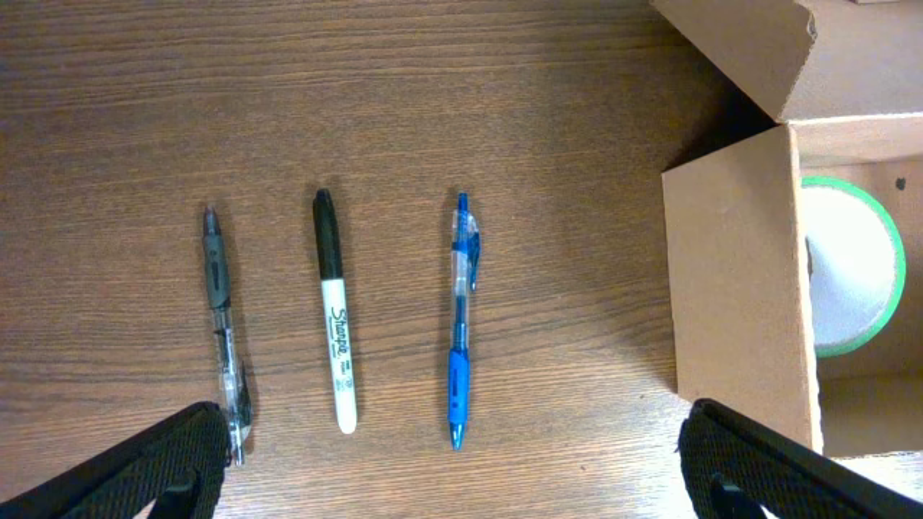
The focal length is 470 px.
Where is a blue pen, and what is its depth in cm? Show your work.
Pixel: (466, 235)
Edges: (459, 449), (467, 204)
Span in the image = √((467 − 459)² + (449 − 204)²) = 245 px
True span ≈ 13.9 cm
Depth = focal length × true span ÷ span in the image = 470 × 13.9 ÷ 245 = 26.7 cm
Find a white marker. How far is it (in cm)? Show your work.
Pixel: (325, 218)
Edges: (322, 189), (349, 433)
Span in the image = √((349 − 322)² + (433 − 189)²) = 245 px
True span ≈ 13.7 cm
Depth = focal length × true span ÷ span in the image = 470 × 13.7 ÷ 245 = 26.3 cm
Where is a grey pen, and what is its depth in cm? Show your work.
Pixel: (232, 376)
Edges: (207, 208), (244, 462)
Span in the image = √((244 − 207)² + (462 − 208)²) = 257 px
True span ≈ 14.5 cm
Depth = focal length × true span ÷ span in the image = 470 × 14.5 ÷ 257 = 26.5 cm
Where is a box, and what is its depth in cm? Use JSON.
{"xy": [818, 56], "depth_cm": 17.9}
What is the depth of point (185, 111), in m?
0.266
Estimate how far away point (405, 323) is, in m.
0.270
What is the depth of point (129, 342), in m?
0.262
